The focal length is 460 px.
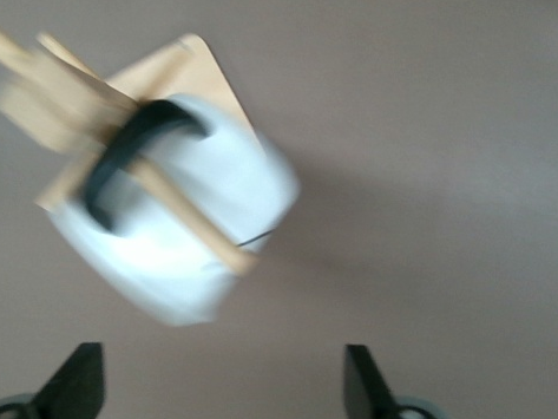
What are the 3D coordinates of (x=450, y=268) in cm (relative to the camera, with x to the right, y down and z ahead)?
(19.5, 6.7, 53.4)

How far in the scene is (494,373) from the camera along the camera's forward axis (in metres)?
0.555

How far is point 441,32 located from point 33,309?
541mm

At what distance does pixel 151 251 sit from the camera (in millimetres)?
200

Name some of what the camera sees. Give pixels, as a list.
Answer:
- cup (177,224)

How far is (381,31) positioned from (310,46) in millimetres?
79

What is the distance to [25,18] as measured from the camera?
1.492ft

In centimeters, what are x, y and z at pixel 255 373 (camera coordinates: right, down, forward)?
(-2.7, 18.7, 52.3)

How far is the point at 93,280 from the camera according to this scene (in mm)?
492

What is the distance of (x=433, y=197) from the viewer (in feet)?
1.716

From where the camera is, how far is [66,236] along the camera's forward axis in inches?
19.04

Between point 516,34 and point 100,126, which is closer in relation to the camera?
point 100,126

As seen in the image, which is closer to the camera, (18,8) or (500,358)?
(18,8)

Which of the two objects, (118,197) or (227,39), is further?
(227,39)

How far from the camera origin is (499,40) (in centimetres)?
51.2

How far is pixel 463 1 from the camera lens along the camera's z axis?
502 millimetres

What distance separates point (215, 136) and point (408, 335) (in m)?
0.423

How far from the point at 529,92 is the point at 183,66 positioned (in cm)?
38.3
